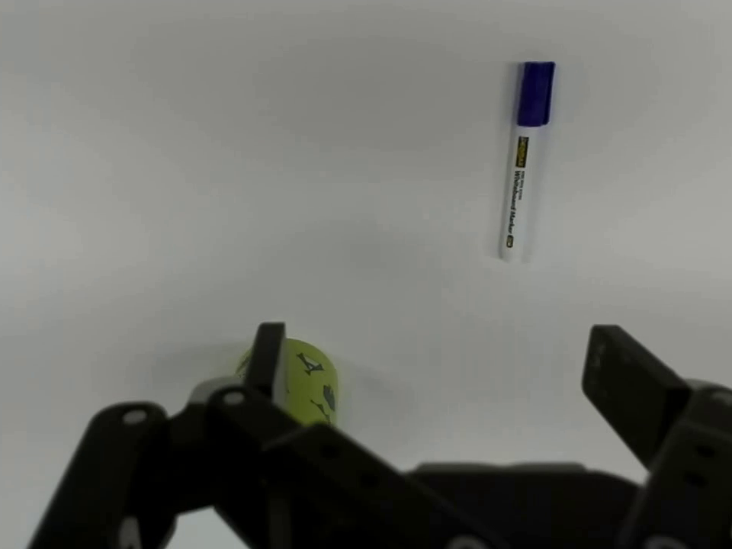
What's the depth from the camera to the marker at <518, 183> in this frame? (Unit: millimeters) around 380 mm
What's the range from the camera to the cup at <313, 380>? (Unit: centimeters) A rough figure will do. around 39 cm
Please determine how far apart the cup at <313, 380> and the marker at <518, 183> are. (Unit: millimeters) around 195 mm
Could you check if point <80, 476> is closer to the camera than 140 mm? yes
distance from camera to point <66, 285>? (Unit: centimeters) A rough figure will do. around 41 cm
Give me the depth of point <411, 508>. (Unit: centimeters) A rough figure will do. around 8 cm
